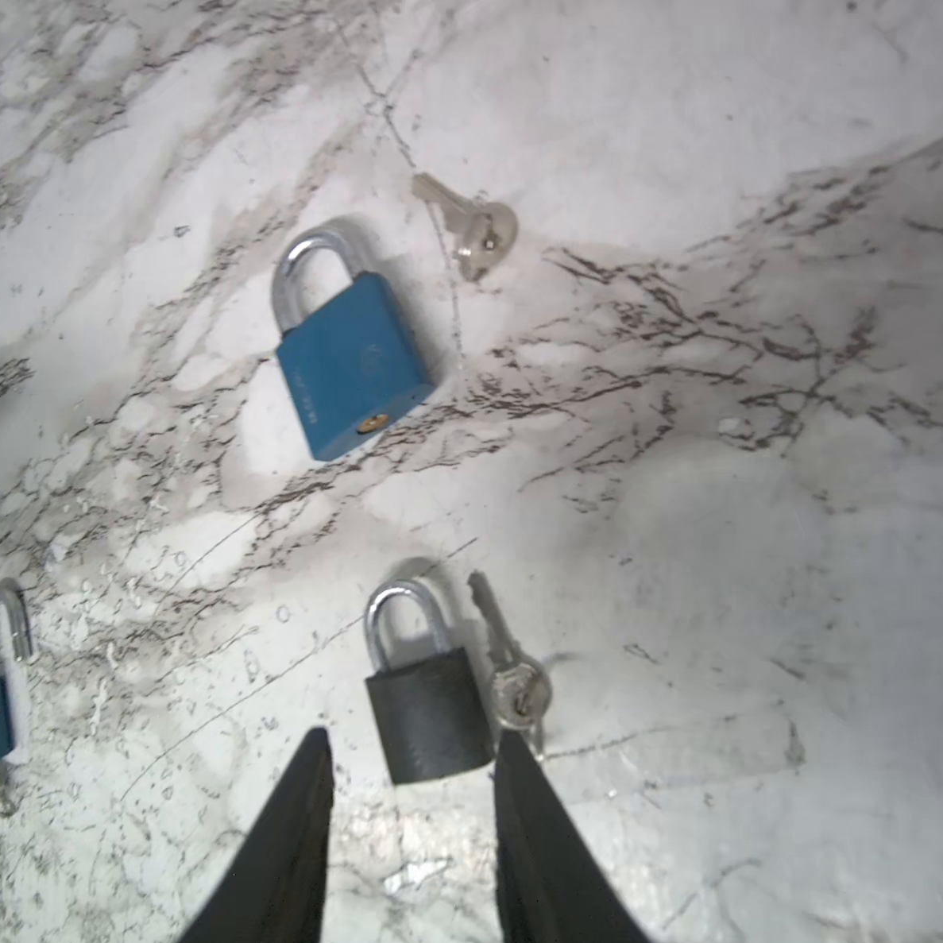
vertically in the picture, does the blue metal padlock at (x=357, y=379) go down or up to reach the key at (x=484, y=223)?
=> Up
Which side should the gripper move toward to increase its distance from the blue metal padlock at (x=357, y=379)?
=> Right
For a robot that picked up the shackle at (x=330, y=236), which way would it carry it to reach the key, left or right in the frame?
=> Right
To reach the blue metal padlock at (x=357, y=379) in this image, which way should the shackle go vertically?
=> Down
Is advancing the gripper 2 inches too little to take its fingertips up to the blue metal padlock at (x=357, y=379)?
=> Yes
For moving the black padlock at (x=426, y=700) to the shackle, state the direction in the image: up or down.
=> Up
